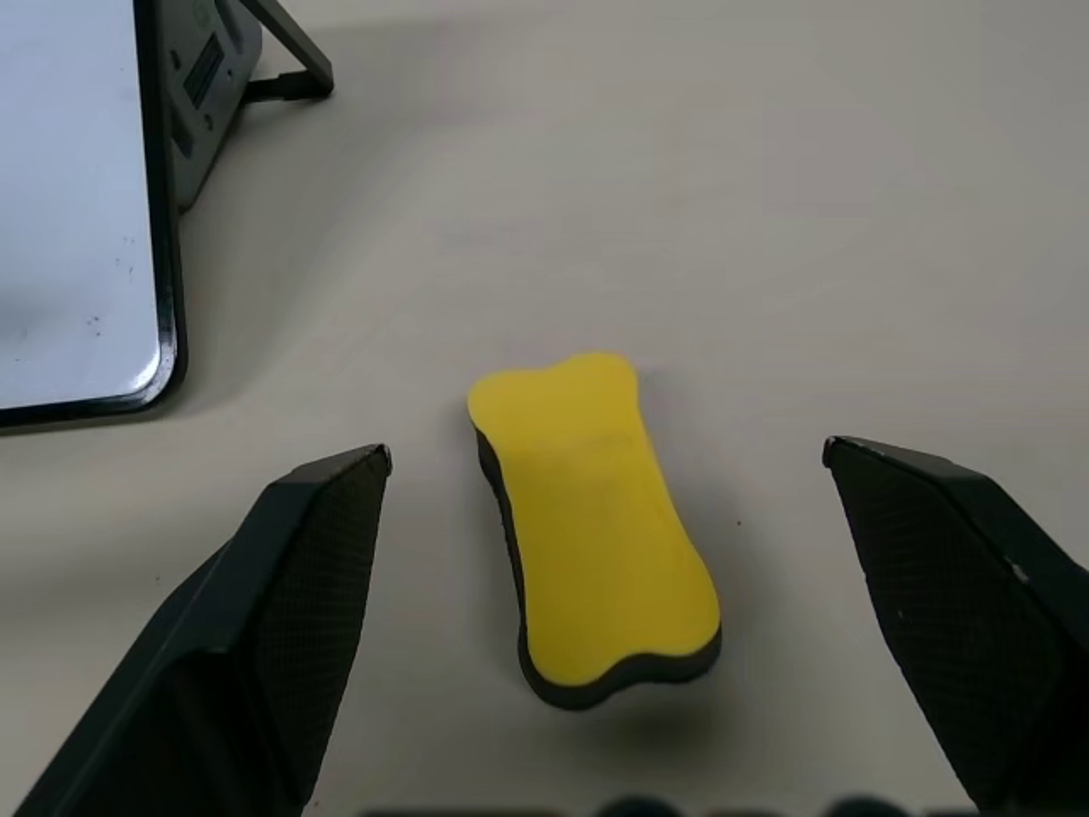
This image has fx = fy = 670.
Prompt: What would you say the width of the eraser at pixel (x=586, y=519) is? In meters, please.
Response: The eraser at pixel (x=586, y=519): about 0.033 m.

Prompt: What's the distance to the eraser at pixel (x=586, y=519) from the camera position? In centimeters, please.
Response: It's roughly 12.8 cm from the lens.

